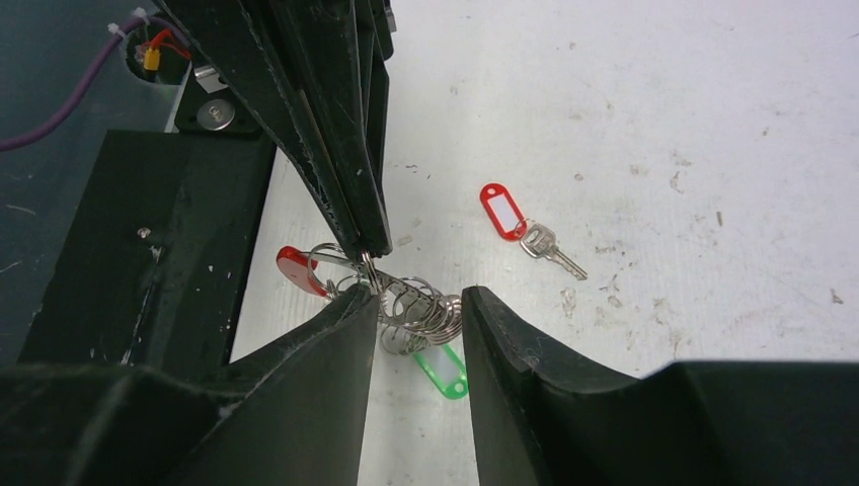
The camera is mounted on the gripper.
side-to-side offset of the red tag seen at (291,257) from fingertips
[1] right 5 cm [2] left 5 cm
[2]
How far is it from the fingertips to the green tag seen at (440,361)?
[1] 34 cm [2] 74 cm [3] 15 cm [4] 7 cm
[3]
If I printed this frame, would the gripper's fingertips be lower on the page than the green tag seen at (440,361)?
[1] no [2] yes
[1]
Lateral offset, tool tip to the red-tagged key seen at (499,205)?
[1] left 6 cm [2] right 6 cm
[2]
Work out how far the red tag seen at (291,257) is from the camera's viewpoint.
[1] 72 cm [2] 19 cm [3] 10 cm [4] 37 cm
[2]
